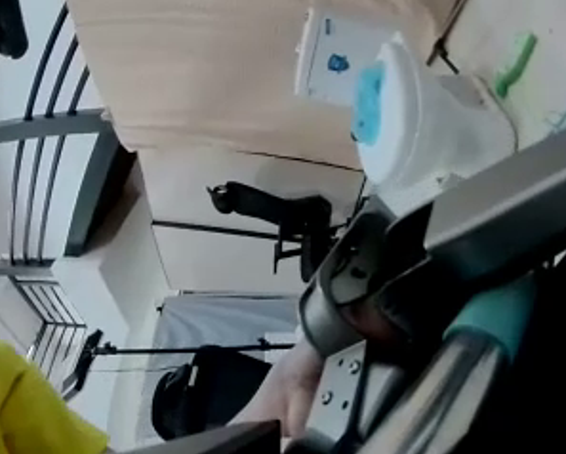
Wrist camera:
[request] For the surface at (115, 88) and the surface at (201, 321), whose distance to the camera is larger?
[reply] the surface at (201, 321)
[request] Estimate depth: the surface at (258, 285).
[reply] 2.89 m
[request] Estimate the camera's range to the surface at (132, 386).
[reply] 2.76 m
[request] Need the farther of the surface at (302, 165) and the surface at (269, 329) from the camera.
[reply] the surface at (269, 329)
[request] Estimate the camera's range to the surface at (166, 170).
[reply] 2.19 m
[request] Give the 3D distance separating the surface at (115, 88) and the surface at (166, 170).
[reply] 0.71 m
